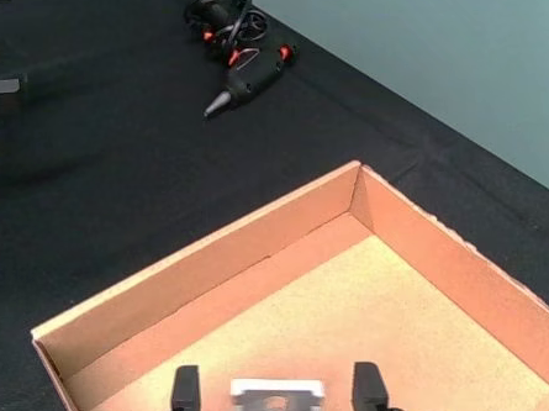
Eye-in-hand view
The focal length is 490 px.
Question: Does the surface at [442, 209] appear closer to the camera than the surface at [362, 89] in this picture? Write 1 for yes and 0 for no.
Answer: 1

Question: How far away does the surface at [465, 369] sit from the point where this was shot? (Unit: cm) Just the number.
Answer: 25.1

Question: how far away is the surface at [449, 185] from the camera in this shot
(Unit: cm) Just the number.
Answer: 34.7

Question: I'd like the distance from the camera to the surface at [212, 79]. (Unit: cm) Just the number.
Answer: 41.8

Question: Find the distance between the surface at [411, 178] and the camera. (Unit: cm) Just the number.
Answer: 35.0

Question: Estimate how far from the lens the surface at [383, 156] is. (Unit: cm) Just the number.
Answer: 36.5

